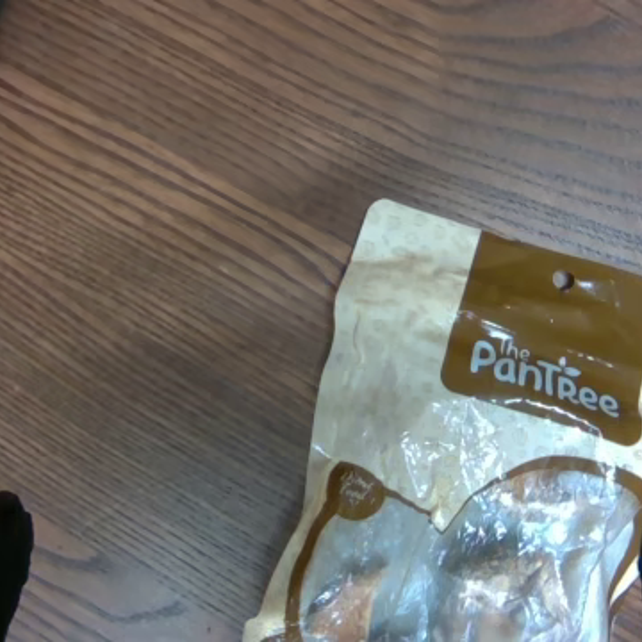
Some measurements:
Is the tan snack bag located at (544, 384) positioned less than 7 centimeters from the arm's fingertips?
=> No
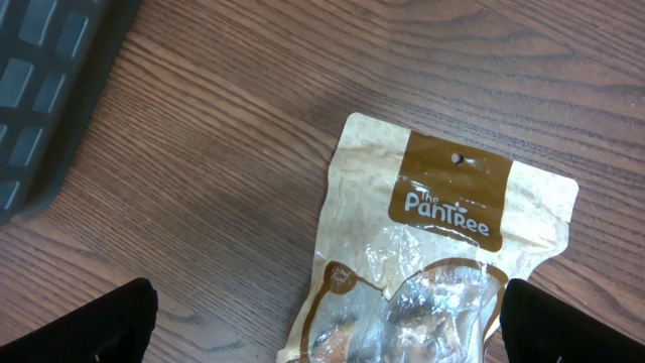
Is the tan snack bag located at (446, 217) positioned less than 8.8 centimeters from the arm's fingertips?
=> No
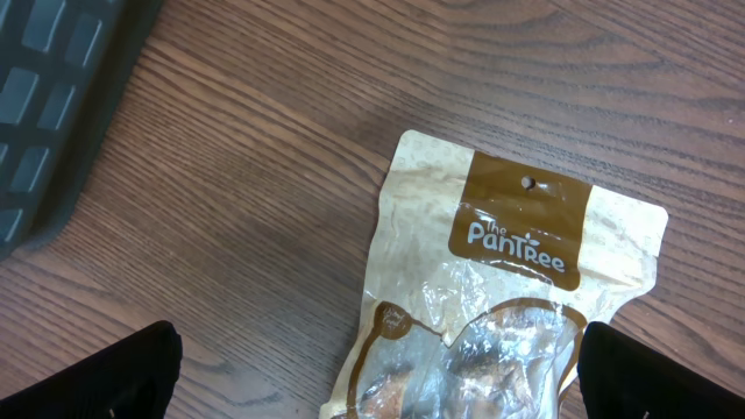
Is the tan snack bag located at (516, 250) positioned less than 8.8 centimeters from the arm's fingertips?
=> No
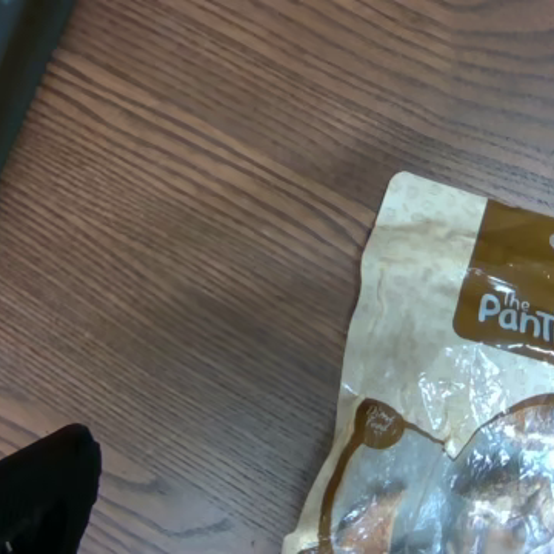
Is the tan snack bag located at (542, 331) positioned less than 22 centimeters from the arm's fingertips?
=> Yes
